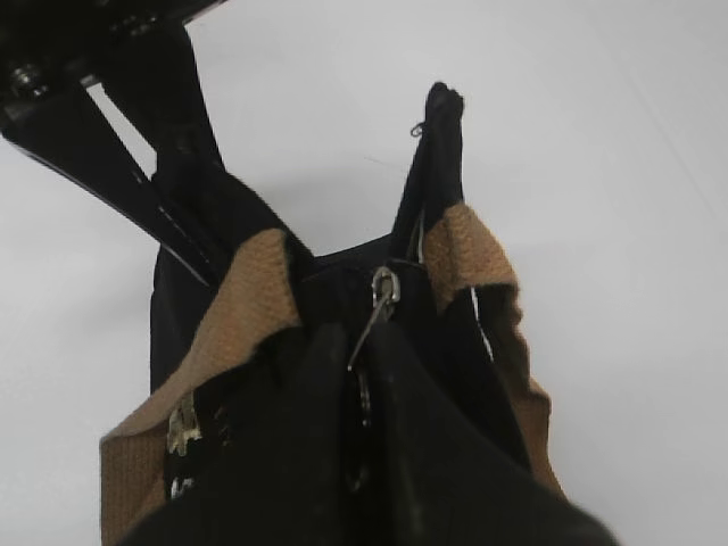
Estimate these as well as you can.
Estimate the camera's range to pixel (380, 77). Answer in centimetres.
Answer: 41.3 cm
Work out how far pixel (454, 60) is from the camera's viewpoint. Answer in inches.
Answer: 17.0 in
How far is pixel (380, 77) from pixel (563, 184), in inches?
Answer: 6.0 in
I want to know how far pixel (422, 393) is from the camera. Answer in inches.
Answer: 3.5 in
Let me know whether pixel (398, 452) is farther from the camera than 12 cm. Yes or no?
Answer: no
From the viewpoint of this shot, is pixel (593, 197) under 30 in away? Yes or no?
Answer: yes
